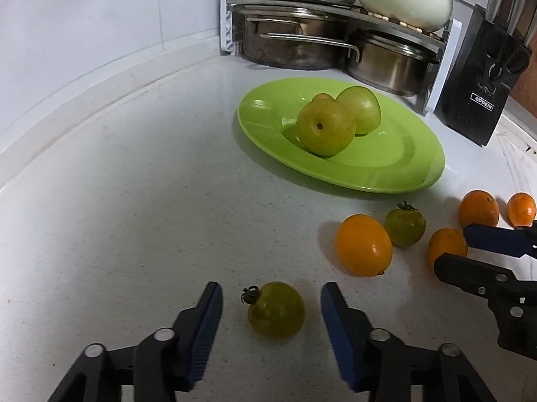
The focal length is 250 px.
(1) Give a pixel on a green tomato, and its distance along the optical axis in centimetres. (Use NOT_FOUND if it's out of view.)
Solution: (x=277, y=310), 10.8 centimeters
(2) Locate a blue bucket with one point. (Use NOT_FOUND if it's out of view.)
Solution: NOT_FOUND
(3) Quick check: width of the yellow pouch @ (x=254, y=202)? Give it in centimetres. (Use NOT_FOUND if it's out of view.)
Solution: NOT_FOUND
